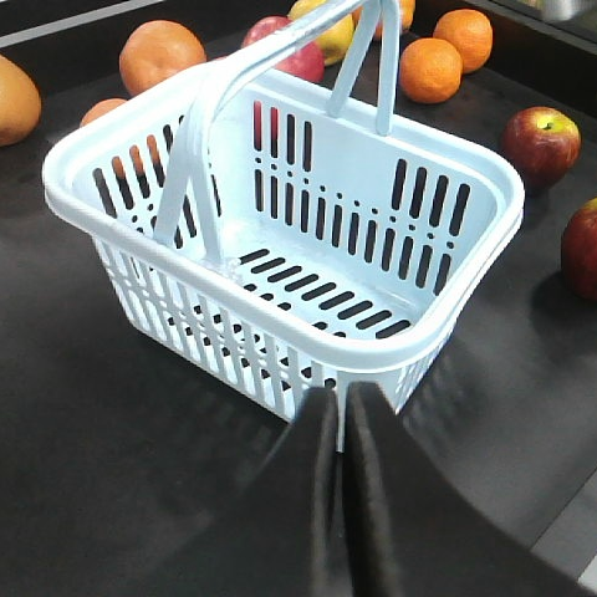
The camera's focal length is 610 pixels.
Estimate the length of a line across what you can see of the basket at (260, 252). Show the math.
Real size ≈ 25.4 cm
Edges: (146, 333), (436, 129)
Apparent size = √((436 - 146)² + (333 - 129)²) = 355 px
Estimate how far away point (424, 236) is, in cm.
46.2
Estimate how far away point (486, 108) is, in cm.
73.5
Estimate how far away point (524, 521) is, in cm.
38.8
